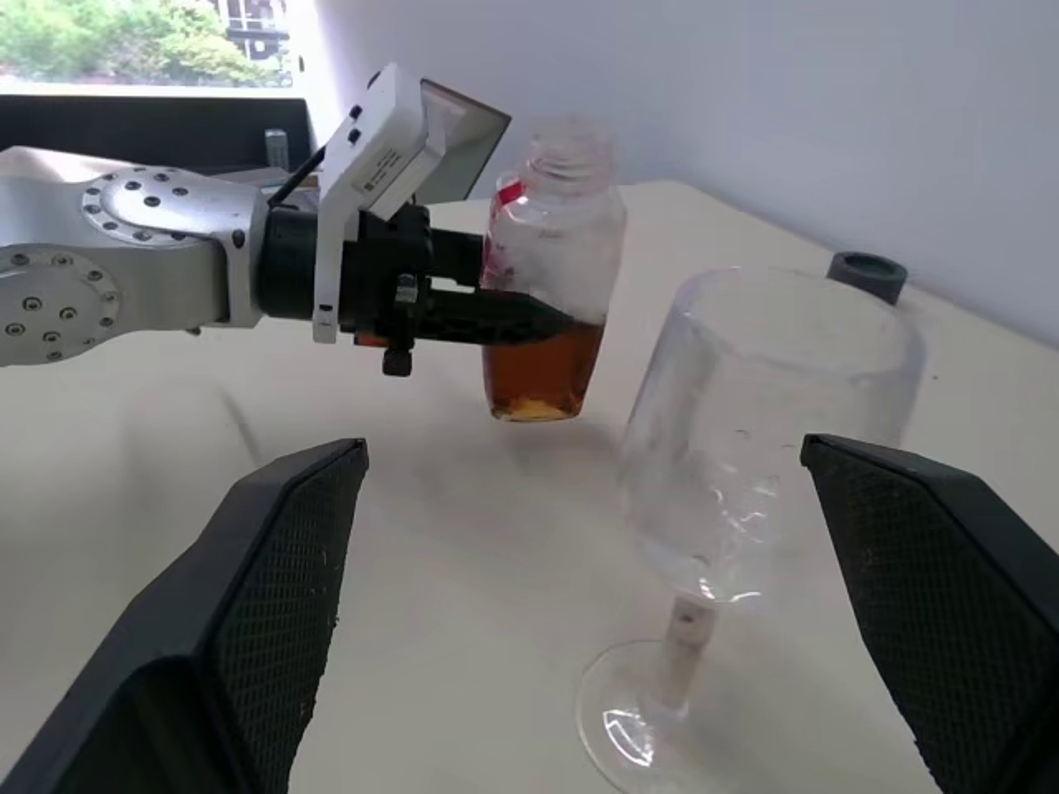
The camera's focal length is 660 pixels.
**Jaw opening for the drink near (535, 381)?**
2.2 inches

**the drink near (535, 381) or the bottle nearer to camera**
The bottle

